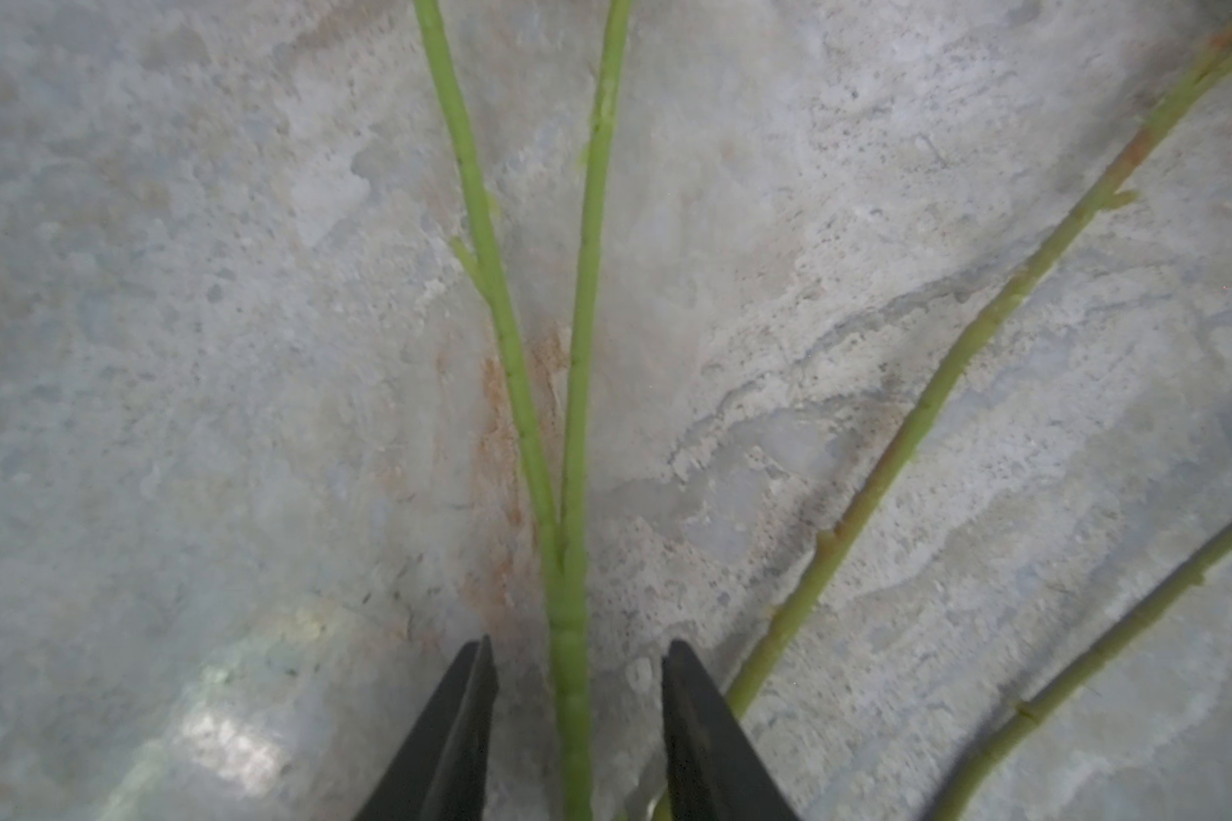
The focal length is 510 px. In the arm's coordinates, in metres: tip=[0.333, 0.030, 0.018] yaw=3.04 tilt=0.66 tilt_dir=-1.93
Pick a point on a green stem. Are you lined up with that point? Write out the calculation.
Green stem: at (982, 758)
Spot straight below the gripper: (564, 657)
Offset right in the picture ≈ 0.098 m
Offset up in the picture ≈ -0.027 m
Picture right, in the arm's axes = (cos(yaw), sin(yaw)) = (cos(3.04), sin(3.04)) = (-0.995, 0.101)
Picture up, in the arm's axes = (-sin(yaw), cos(yaw)) = (-0.101, -0.995)
Move = offset right × picture right + offset up × picture up = 0.098 × (-0.995, 0.101) + (-0.027) × (-0.101, -0.995) = (-0.095, 0.037) m
Goal = tip + move = (0.333, 0.030) + (-0.095, 0.037) = (0.238, 0.067) m
Distance to move = √((-0.095)² + 0.037²) = 0.102 m
Lined up (within 0.02 m)? 0.102 ≥ 0.02, so no
